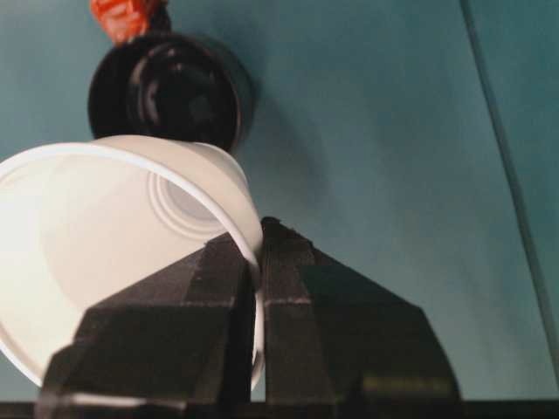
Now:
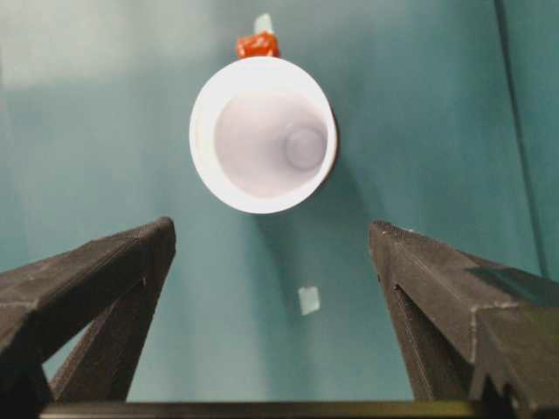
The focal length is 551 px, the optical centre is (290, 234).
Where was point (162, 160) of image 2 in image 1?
[68, 139]
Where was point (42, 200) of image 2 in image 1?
out of view
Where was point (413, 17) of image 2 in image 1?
out of view
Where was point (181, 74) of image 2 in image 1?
[59, 33]
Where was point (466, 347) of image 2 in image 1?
on the gripper
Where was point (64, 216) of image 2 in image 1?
out of view
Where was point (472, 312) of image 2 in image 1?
on the gripper
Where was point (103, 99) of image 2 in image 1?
out of view
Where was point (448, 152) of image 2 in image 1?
[392, 72]
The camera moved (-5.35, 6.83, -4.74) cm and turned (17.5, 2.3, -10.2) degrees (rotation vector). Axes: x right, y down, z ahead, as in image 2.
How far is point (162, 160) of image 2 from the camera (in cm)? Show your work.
In image 1: (68, 139)
Lens distortion: small
Without the rotation = (68, 139) rotated by (-17.5, -2.3, 10.2) degrees = (51, 268)
Disparity in x = 51 - 162 = -111 px
Pixels from centre = 51 - 290 = -239 px
Depth = (focal length × move right - pixels from centre × move ahead) / disparity = (551 × (-5.35) - (-239) × (-4.74)) / (-111) = (-2947.85 - 1132.86) / (-111) = -4080.71 / (-111) = 36.8 cm
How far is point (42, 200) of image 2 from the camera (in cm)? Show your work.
In image 1: out of view, so can't triangulate
Estimated depth ≈ 37.3 cm
